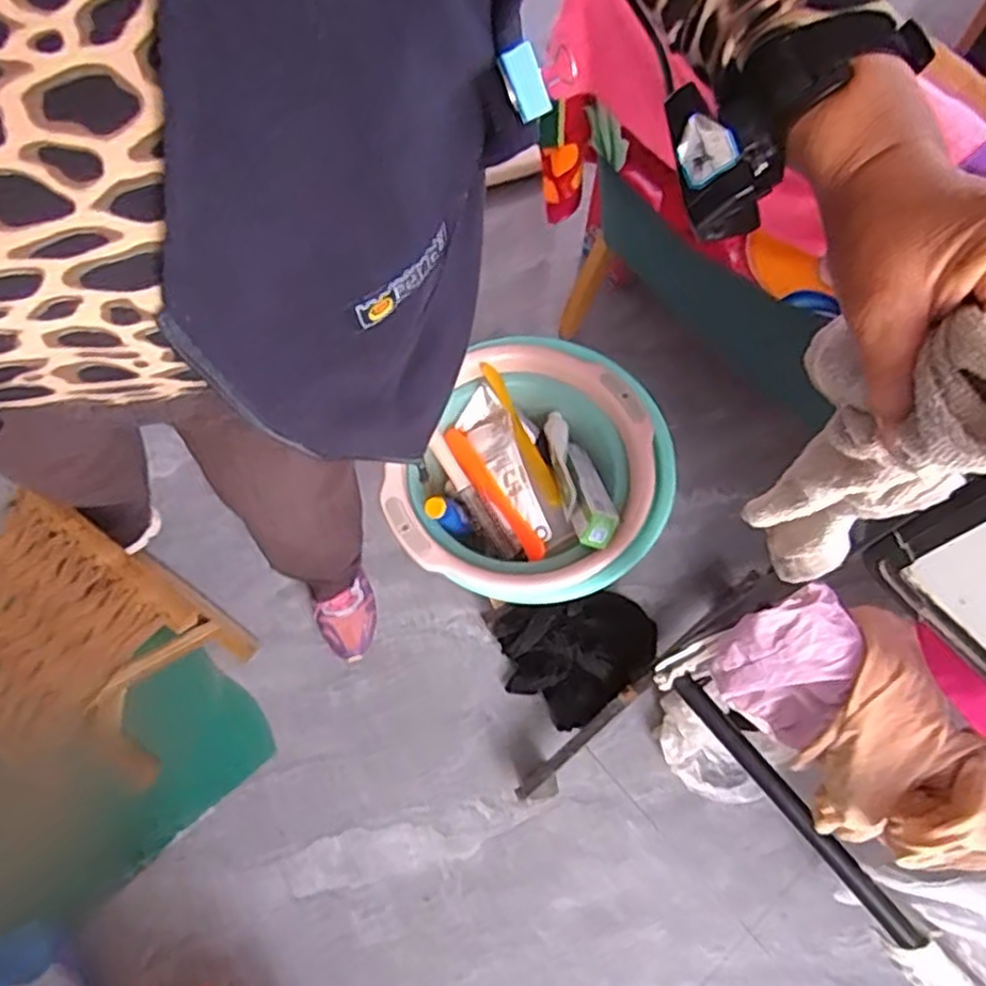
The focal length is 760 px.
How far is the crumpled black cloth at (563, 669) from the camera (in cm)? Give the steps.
Edge pixels: (491, 633), (658, 633)
Actual size ≈ 25.6 cm
Apparent size = 658 - 491 = 167 px
Depth = focal length * actual size / apparent size = 760 * 25.6 / 167 = 116.5 cm
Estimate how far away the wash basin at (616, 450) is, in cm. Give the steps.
Edge pixels: (383, 469), (676, 469)
Actual size ≈ 38.3 cm
Apparent size = 676 - 383 = 293 px
Depth = focal length * actual size / apparent size = 760 * 38.3 / 293 = 99.3 cm
